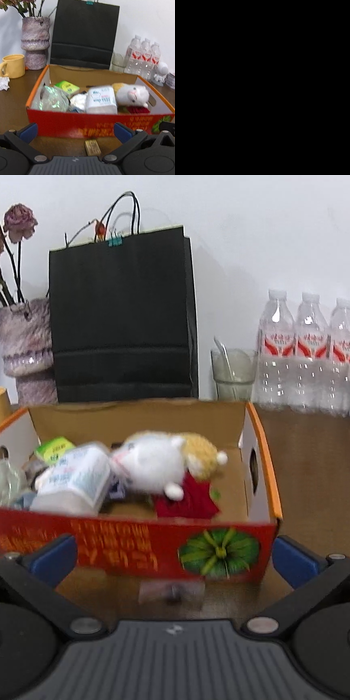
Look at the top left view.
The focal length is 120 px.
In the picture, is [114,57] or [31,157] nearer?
[31,157]

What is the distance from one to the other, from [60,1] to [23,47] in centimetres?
24.9

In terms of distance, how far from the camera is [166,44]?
579 millimetres

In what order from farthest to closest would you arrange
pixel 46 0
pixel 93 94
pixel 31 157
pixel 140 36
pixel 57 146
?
pixel 140 36, pixel 46 0, pixel 93 94, pixel 57 146, pixel 31 157

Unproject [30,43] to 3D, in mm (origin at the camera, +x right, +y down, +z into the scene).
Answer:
(-230, -186, 433)

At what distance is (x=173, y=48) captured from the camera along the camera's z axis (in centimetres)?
58.9

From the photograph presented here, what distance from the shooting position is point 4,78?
0.358 metres

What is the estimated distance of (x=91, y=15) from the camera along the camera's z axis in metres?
0.419

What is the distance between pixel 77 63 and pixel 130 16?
14.91 inches

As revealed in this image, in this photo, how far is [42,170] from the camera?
0.044 metres

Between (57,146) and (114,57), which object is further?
(114,57)

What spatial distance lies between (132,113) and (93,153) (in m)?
0.156

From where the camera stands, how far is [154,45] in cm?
56.0

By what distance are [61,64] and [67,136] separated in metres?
0.347

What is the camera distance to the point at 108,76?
1.359ft

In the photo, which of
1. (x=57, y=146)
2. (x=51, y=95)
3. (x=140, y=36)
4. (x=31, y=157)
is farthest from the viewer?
(x=140, y=36)

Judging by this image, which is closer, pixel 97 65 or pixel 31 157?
pixel 31 157

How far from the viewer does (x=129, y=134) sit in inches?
4.09

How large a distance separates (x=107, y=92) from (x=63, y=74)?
0.181 metres

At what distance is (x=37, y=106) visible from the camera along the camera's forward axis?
0.219m

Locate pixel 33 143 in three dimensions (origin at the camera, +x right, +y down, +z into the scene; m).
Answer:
(-0.099, 0.104, 0.189)

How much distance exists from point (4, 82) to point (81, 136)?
1.031 feet

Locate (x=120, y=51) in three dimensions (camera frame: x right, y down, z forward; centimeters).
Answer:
(17.8, -18.9, 60.5)
